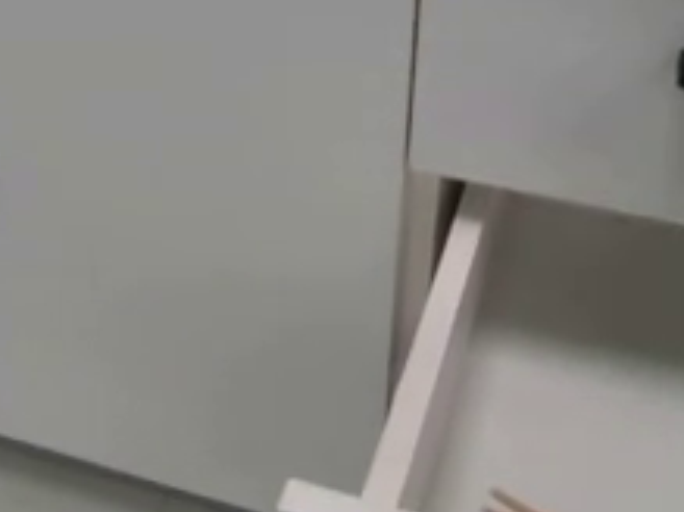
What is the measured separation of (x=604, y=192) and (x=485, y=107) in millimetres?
82

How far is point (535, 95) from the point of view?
535 millimetres

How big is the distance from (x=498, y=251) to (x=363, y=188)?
0.189m

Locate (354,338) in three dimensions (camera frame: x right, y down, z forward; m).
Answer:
(0.007, 0.056, 0.695)

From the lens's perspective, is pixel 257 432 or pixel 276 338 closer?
pixel 276 338

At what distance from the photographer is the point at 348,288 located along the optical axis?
0.665 m

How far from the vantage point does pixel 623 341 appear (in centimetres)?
72.1

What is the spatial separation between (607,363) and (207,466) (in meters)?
0.339

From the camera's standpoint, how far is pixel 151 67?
0.588m

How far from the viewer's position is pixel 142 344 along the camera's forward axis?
2.508ft

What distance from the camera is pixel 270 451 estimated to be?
0.808 meters

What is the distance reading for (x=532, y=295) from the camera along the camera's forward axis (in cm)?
74.3

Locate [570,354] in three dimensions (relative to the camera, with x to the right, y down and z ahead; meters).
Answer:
(0.156, 0.067, 0.711)

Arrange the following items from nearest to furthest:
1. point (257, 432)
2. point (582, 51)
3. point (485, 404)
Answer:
point (582, 51)
point (485, 404)
point (257, 432)

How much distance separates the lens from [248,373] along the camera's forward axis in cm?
75.3

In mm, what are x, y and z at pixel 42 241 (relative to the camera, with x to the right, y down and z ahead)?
(-213, -10, 717)

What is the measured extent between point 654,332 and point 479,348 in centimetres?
12.6

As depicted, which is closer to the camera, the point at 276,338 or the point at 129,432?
the point at 276,338

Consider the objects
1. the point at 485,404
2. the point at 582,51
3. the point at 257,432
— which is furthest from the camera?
the point at 257,432

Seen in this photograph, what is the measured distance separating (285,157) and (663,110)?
0.215 meters

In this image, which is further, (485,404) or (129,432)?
(129,432)

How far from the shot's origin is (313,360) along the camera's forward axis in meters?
0.722

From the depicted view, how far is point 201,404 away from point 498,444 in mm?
246
